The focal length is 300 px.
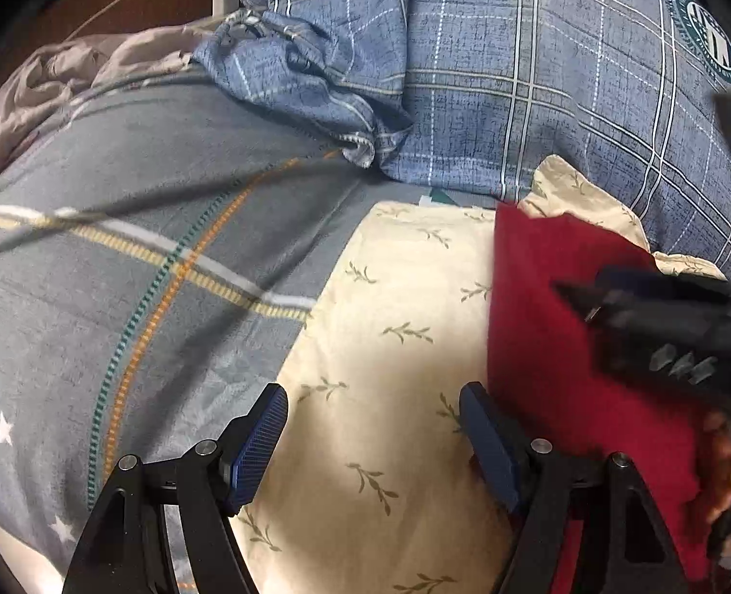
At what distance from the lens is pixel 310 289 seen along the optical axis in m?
0.19

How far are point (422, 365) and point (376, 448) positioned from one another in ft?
0.15

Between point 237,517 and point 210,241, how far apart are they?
14.4cm

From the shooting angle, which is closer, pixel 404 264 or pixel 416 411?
pixel 416 411

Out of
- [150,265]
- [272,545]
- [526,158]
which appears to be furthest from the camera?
[526,158]

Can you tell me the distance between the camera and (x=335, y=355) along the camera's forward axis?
0.491 ft

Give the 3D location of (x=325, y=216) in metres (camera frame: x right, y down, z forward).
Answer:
(-0.031, -0.063, 0.226)

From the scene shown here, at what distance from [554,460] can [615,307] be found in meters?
0.07

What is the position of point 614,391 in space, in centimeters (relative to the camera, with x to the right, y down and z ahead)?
(10.9, 4.0, 9.2)

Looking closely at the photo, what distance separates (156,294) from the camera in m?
0.13

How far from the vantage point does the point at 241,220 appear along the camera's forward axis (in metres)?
0.17

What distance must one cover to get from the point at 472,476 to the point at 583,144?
0.27 m

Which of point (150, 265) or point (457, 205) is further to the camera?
point (457, 205)

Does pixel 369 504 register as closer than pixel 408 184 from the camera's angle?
Yes

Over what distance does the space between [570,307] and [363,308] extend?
4.32 inches

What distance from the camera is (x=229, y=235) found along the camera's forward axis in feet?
0.53

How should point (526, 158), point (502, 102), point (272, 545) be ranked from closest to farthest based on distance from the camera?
point (272, 545), point (502, 102), point (526, 158)

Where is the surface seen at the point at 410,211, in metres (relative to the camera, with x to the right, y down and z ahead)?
(0.035, -0.068, 0.230)

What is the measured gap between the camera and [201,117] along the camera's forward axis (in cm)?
15.6

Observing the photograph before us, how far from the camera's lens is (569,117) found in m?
0.18

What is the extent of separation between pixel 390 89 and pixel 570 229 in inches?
7.00

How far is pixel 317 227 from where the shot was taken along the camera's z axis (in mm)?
218

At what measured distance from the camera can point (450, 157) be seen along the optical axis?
25.4cm
